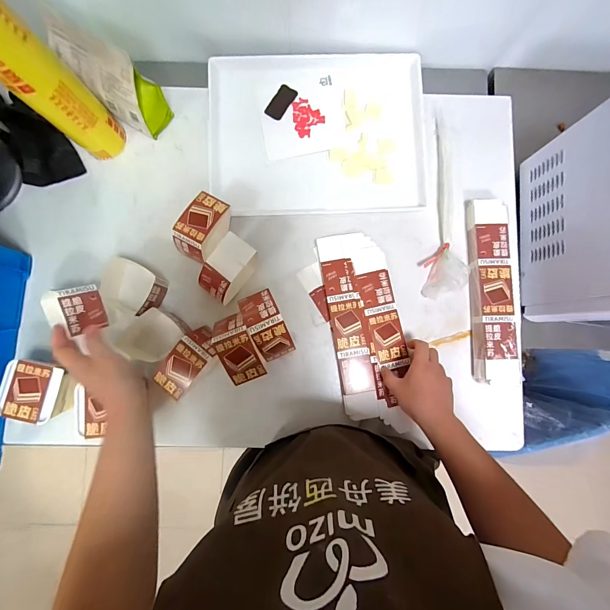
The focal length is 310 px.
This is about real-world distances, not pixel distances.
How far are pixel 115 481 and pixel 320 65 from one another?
2.614 ft

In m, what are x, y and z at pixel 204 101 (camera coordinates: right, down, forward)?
(-0.206, -0.414, 0.631)

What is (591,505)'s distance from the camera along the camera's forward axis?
133.6 centimetres

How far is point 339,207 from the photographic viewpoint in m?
0.62

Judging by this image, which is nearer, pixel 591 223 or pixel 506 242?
pixel 591 223

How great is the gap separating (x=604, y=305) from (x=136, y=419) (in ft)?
2.25

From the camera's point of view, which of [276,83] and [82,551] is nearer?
[82,551]

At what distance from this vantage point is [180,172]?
2.104ft

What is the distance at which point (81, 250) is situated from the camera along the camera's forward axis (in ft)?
2.05

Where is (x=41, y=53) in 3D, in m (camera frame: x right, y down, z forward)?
(-0.363, -0.347, 0.427)

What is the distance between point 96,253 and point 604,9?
1041mm

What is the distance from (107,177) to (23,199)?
0.17 meters

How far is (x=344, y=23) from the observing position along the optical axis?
0.61 m

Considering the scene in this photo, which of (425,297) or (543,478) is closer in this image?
(425,297)

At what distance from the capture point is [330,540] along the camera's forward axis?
0.27 m

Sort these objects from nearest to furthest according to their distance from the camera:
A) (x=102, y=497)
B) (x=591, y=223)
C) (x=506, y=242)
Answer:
(x=102, y=497), (x=591, y=223), (x=506, y=242)

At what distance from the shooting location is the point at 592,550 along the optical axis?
26.4 cm

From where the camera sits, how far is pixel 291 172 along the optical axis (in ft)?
2.04

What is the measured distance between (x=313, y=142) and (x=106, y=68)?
374 millimetres

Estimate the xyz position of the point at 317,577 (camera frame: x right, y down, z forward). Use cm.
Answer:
(1.0, 21.7, 24.7)

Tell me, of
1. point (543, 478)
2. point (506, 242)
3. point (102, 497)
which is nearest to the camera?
point (102, 497)

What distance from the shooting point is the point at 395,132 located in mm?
627

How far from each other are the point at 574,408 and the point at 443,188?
83.7cm
